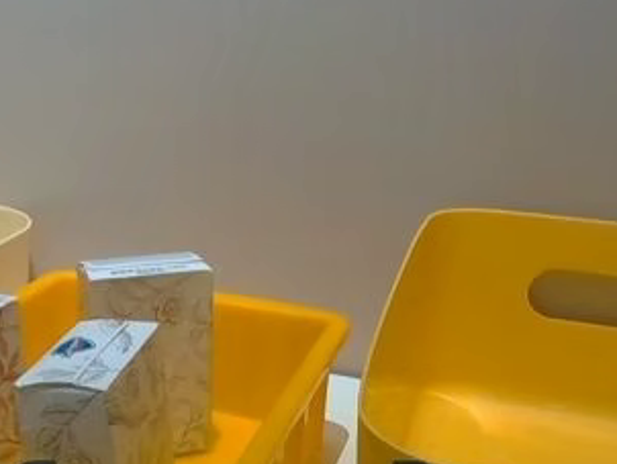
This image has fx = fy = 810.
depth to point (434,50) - 46.8 cm
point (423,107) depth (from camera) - 47.8 cm
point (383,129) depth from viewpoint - 48.6 cm
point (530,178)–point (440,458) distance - 16.3 cm
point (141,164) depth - 52.7 cm
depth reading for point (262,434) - 30.1 cm
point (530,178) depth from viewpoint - 47.5 cm
